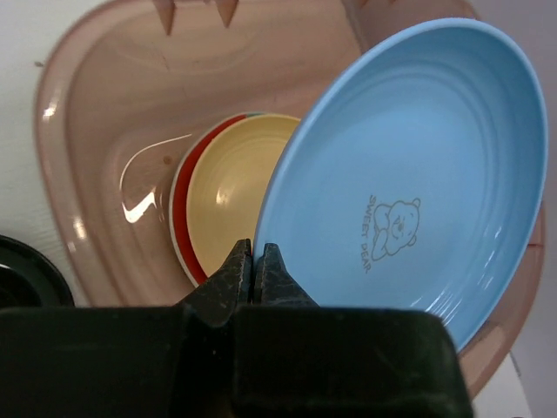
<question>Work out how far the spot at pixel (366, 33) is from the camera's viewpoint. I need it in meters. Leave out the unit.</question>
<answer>0.484</answer>
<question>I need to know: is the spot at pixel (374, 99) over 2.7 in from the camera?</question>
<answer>Yes.</answer>
